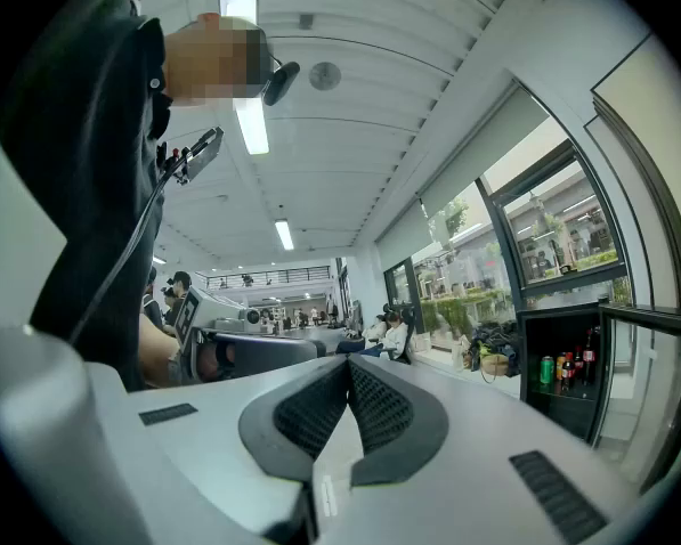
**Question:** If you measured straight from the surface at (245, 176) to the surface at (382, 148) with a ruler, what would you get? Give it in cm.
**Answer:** About 165.8 centimetres

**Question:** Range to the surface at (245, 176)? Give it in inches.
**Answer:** About 68.8 inches

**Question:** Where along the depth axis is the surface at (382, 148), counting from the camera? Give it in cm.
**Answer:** About 176.5 centimetres

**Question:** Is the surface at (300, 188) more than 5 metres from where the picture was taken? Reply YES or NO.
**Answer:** NO

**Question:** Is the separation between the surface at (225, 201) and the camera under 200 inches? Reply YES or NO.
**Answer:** YES

